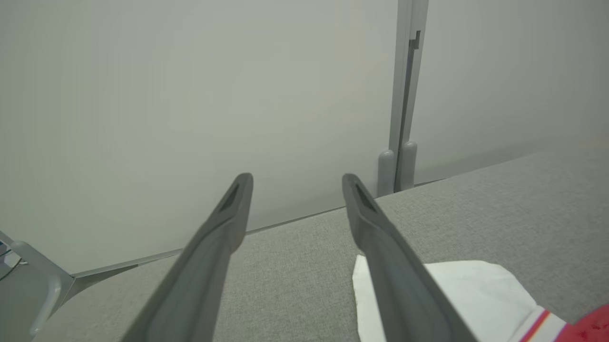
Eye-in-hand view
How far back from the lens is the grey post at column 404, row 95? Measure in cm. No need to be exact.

About 50 cm.

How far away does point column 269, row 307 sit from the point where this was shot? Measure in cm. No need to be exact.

About 22 cm.

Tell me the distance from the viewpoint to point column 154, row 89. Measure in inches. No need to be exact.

About 16 in.

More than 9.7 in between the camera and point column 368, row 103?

Yes.

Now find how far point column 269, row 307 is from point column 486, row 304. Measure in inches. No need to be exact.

About 7 in.

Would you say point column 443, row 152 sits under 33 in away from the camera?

Yes.

